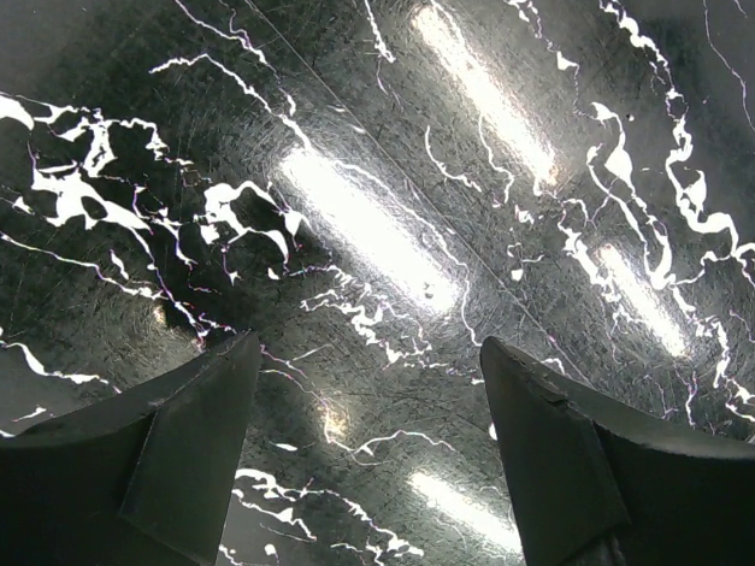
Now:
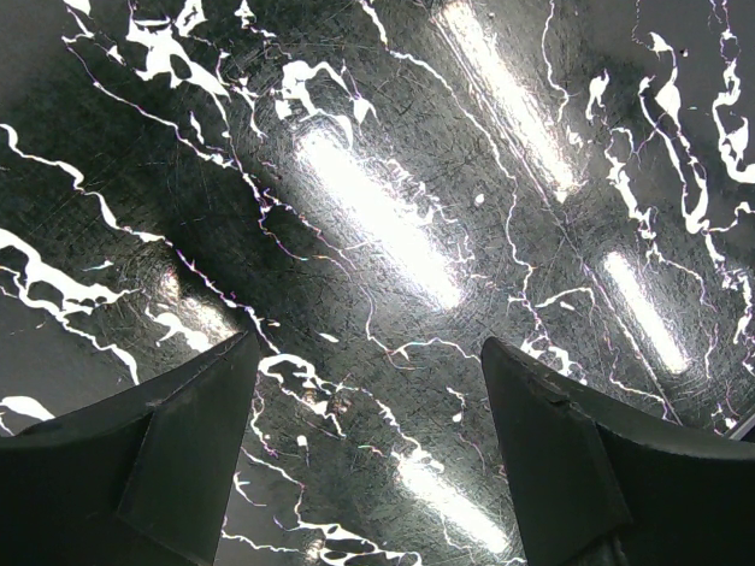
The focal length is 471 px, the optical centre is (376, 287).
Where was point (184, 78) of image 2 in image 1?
[100, 218]
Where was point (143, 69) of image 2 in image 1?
[54, 215]
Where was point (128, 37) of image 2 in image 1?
[33, 187]
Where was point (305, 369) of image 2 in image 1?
[265, 480]
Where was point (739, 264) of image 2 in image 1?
[711, 311]
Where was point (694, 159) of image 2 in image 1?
[652, 218]
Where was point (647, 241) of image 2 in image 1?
[612, 304]
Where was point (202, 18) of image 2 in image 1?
[112, 157]
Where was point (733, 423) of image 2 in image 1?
hidden
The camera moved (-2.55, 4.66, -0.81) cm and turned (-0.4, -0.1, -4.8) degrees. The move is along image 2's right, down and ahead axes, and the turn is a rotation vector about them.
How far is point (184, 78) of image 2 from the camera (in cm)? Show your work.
Match in image 1: (100, 218)
Lens distortion: small
With the camera's turn undone = (100, 218) rotated by (0.4, 0.1, 4.8) degrees = (108, 192)
Shift in y = 192 - 78 = 114 px
Pixels from centre = 192 - 287 = -95 px
Depth = (focal length × move down - pixels from centre × move ahead) / shift = (471 × 4.66 - (-95) × (-0.81)) / 114 = (2194.86 - 76.95) / 114 = 2117.91 / 114 = 18.6 cm
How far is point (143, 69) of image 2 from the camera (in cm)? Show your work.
Match in image 1: (54, 215)
Lens distortion: small
With the camera's turn undone = (54, 215) rotated by (0.4, 0.1, 4.8) degrees = (62, 185)
Shift in y = 185 - 69 = 116 px
Pixels from centre = 185 - 287 = -102 px
Depth = (focal length × move down - pixels from centre × move ahead) / shift = (471 × 4.66 - (-102) × (-0.81)) / 116 = (2194.86 - 82.62) / 116 = 2112.24 / 116 = 18.2 cm
